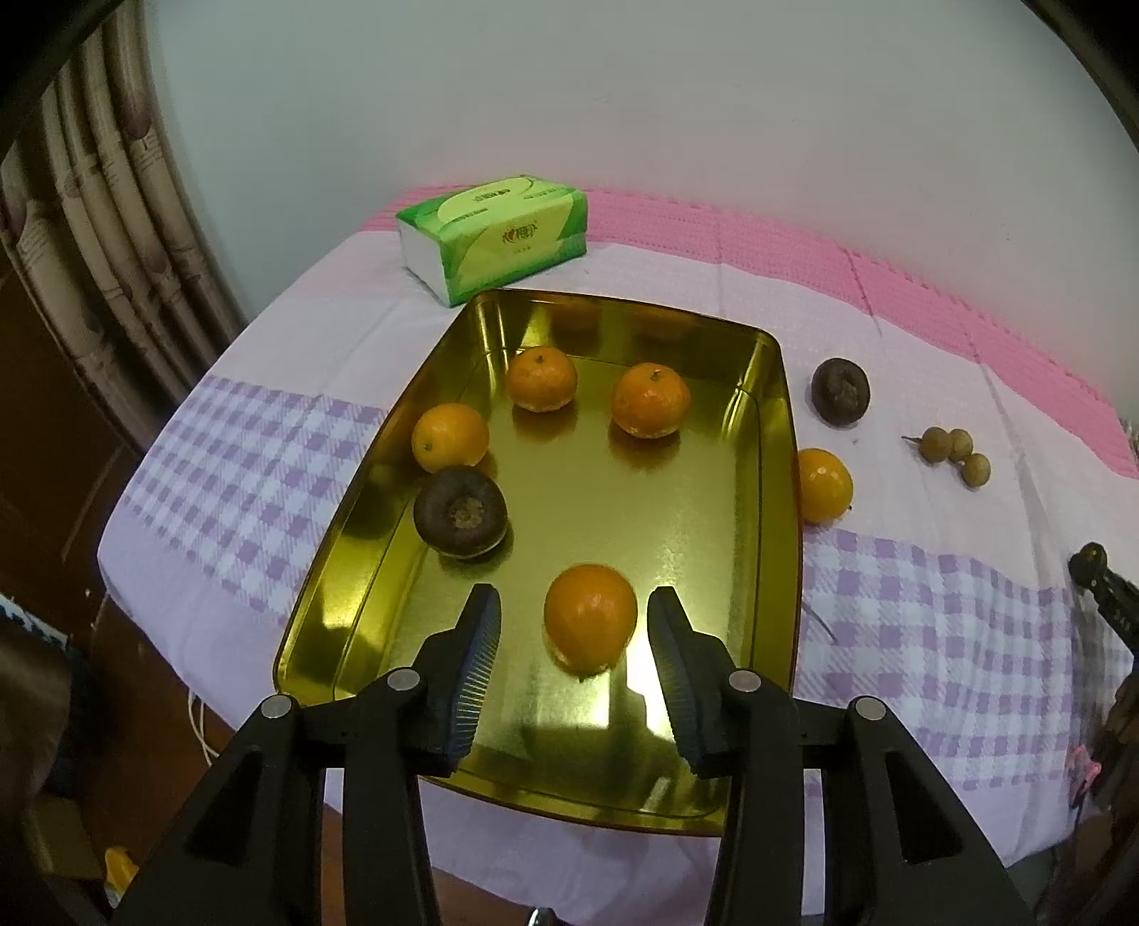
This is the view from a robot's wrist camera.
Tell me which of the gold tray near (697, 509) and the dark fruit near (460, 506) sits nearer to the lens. dark fruit
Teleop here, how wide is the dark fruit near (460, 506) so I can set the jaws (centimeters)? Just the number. 4
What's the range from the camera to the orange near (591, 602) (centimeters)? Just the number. 15
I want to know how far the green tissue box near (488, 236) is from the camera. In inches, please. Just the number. 11
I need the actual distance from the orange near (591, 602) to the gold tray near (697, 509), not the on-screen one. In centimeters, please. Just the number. 8
